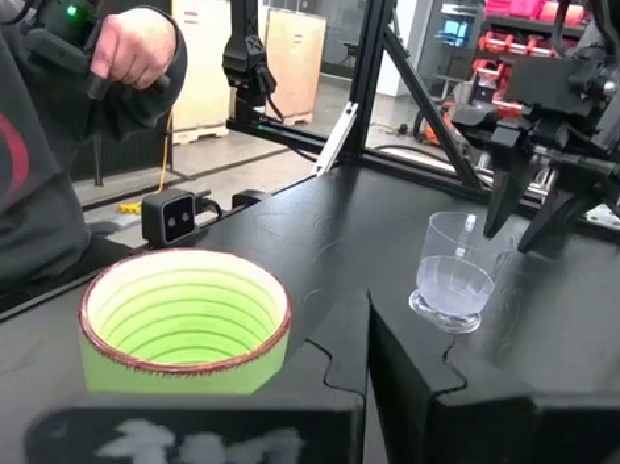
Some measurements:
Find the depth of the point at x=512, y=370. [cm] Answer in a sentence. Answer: Looking through the camera, the point at x=512, y=370 is about 33.2 cm away.
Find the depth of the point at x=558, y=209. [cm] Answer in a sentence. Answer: Looking through the camera, the point at x=558, y=209 is about 30.6 cm away.
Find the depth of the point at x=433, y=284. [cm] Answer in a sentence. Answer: Looking through the camera, the point at x=433, y=284 is about 36.2 cm away.
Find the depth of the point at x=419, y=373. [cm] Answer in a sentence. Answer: Looking through the camera, the point at x=419, y=373 is about 6.3 cm away.
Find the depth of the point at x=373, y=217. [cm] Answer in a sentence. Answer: Looking through the camera, the point at x=373, y=217 is about 56.8 cm away.
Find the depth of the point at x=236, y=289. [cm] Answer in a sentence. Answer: Looking through the camera, the point at x=236, y=289 is about 22.1 cm away.
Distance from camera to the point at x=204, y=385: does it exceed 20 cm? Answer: Nope.
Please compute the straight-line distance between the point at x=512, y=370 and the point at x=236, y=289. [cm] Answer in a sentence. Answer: The point at x=512, y=370 and the point at x=236, y=289 are 24.2 cm apart.
